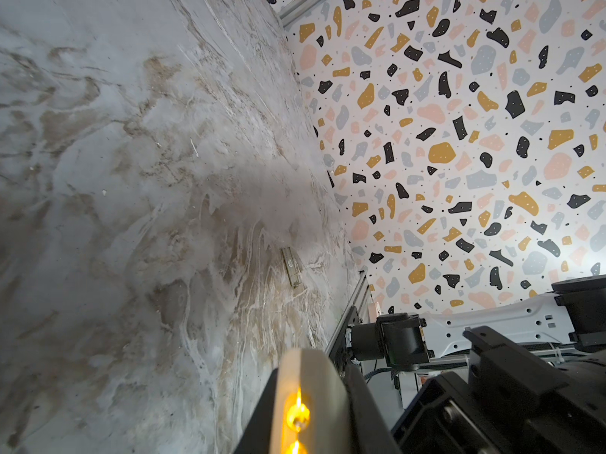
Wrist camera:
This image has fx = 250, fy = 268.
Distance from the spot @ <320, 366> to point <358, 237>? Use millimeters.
733
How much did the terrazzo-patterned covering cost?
The photo gives no way to tell what it cost.
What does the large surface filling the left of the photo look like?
Grey-white marble with brownish veins.
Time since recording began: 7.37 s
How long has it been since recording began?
7.37 seconds
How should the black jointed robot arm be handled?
Gently, keeping its cables from snagging.
